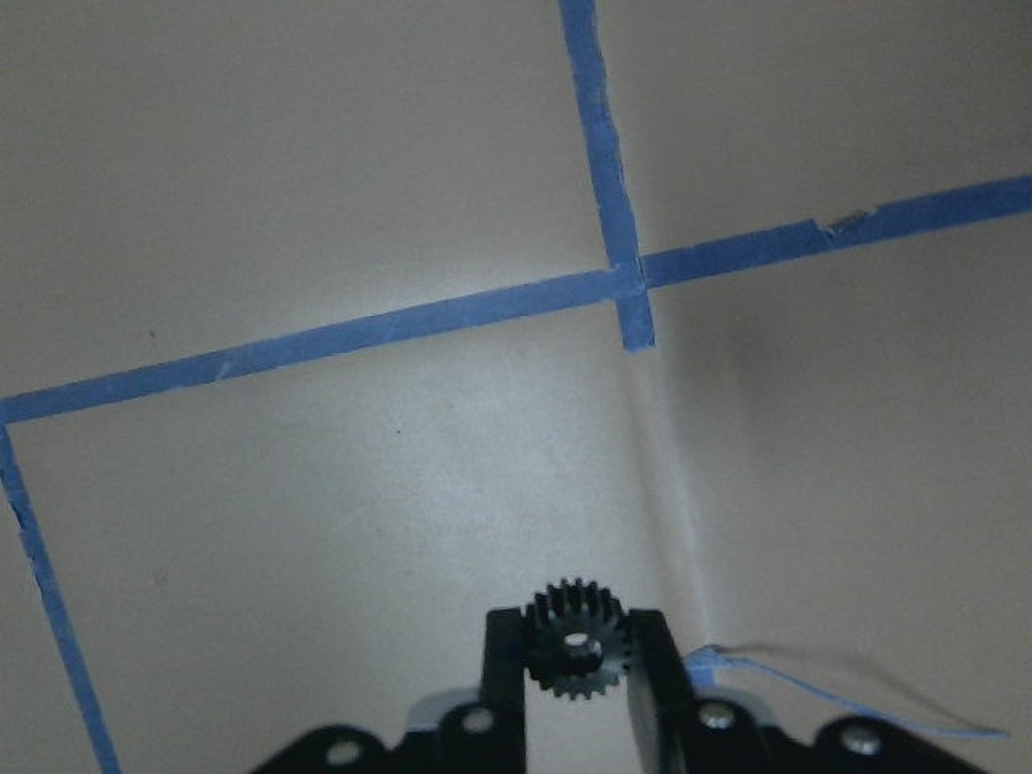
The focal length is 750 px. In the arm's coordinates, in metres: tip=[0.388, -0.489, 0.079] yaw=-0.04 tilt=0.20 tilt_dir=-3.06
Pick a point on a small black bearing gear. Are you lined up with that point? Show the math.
Small black bearing gear: pixel (578, 636)
Going straight down, the gripper lands at: (574, 657)
Gap right in the picture ≈ 0.002 m
Gap up in the picture ≈ 0.008 m
Picture right, in the arm's axes = (cos(yaw), sin(yaw)) = (cos(-0.04), sin(-0.04)) = (0.999, -0.040)
Picture up, in the arm's axes = (-sin(yaw), cos(yaw)) = (0.040, 0.999)
Move = gap right × picture right + gap up × picture up = 0.002 × (0.999, -0.040) + 0.008 × (0.040, 0.999) = (0.002, 0.008) m
New position = tip + move = (0.388, -0.489) + (0.002, 0.008) = (0.390, -0.481) m
Length of the move = √(0.002² + 0.008²) = 0.008 m
Lined up (within 0.02 m)? 0.008 < 0.02, so yes
